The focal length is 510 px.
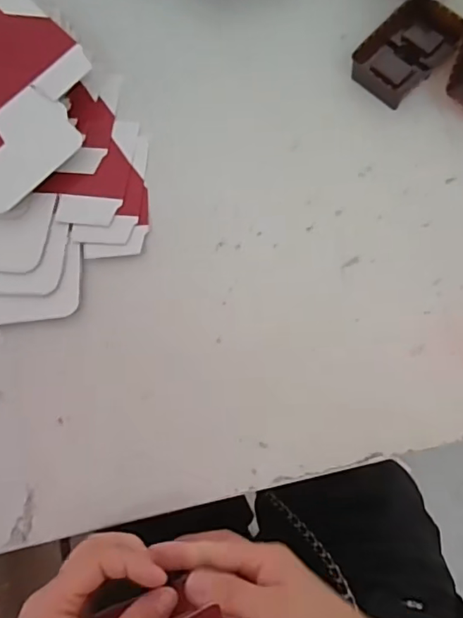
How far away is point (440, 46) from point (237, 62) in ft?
0.587

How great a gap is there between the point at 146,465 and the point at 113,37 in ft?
1.213

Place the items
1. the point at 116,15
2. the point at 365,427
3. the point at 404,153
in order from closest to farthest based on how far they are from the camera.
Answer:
the point at 365,427 → the point at 404,153 → the point at 116,15

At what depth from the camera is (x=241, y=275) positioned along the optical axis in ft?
1.330

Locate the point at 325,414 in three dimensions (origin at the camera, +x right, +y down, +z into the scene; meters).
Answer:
(0.070, 0.077, 0.376)

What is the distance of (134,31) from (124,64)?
0.035 meters

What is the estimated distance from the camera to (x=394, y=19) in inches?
16.37

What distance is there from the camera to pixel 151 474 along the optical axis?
379mm

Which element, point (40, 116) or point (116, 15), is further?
point (116, 15)

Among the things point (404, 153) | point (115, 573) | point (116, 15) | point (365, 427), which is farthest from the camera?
point (116, 15)

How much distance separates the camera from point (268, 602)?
309 mm

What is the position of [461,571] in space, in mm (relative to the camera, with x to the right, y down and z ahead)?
(469, 531, 1044)

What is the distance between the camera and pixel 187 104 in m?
0.442

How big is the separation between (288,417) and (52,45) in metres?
0.360

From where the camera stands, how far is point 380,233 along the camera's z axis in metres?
0.398

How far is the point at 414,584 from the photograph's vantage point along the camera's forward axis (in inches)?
19.02

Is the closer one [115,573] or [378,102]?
[115,573]

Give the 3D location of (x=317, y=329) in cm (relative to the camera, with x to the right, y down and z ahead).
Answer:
(6.6, 1.5, 38.8)

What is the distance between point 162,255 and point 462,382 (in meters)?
0.249

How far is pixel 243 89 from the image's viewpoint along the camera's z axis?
438 millimetres

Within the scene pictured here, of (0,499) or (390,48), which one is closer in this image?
(0,499)

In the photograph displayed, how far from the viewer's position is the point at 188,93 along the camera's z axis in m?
0.443

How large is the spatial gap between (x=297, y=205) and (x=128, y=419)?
0.690 feet
